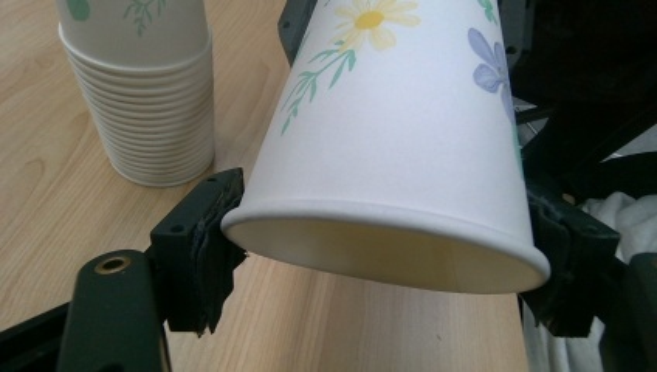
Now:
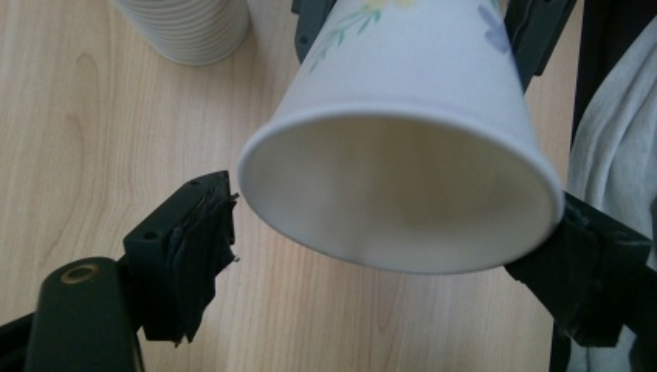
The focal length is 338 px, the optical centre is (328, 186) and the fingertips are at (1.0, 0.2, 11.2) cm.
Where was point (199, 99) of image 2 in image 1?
[138, 216]
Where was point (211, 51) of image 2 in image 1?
[166, 173]
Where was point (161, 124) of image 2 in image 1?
[86, 232]
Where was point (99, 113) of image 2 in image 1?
[16, 212]
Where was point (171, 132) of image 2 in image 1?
[92, 242]
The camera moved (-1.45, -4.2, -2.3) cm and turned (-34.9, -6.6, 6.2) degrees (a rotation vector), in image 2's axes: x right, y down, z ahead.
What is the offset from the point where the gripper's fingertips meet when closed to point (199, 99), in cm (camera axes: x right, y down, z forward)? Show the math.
Match in image 1: (138, 216)
Lens distortion: small
Without the rotation = (138, 216) rotated by (34.9, 6.6, -6.2) degrees = (160, 19)
Disparity in y = 19 - 99 = -80 px
Pixels from centre = 19 - 186 = -167 px
Depth = (focal length · move down - pixels from centre · move ahead) / disparity = (338 · (-4.2) - (-167) · (-2.3)) / (-80) = (-1419.6 - 384.1) / (-80) = -1803.7 / (-80) = 22.5 cm
Right of the camera = (x - centre x) · depth / focal length = (199 - 328) · 22.5 / 338 = -8.6 cm
Down from the camera = (y - centre y) · depth / focal length = (99 - 186) · 22.5 / 338 = -5.8 cm
Offset = (right, down, depth) - fingertips = (-8.6, -5.8, 22.5) - (1.0, 0.2, 11.2) = (-9.6, -6.0, 11.3) cm
Between the fingers? no
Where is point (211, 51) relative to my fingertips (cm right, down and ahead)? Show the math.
Match in image 1: (166, 173)
Lens distortion: small
Without the rotation = (166, 173) rotated by (34.9, 6.6, -6.2) degrees = (170, -40)
Disparity in y = -40 - 51 = -91 px
Pixels from centre = -40 - 186 = -226 px
Depth = (focal length · move down - pixels from centre · move ahead) / disparity = (338 · (-4.2) - (-226) · (-2.3)) / (-91) = (-1419.6 - 519.8) / (-91) = -1939.4 / (-91) = 21.3 cm
Right of the camera = (x - centre x) · depth / focal length = (211 - 328) · 21.3 / 338 = -7.4 cm
Down from the camera = (y - centre y) · depth / focal length = (51 - 186) · 21.3 / 338 = -8.5 cm
Offset = (right, down, depth) - fingertips = (-7.4, -8.5, 21.3) - (1.0, 0.2, 11.2) = (-8.4, -8.7, 10.1) cm
Between the fingers? no
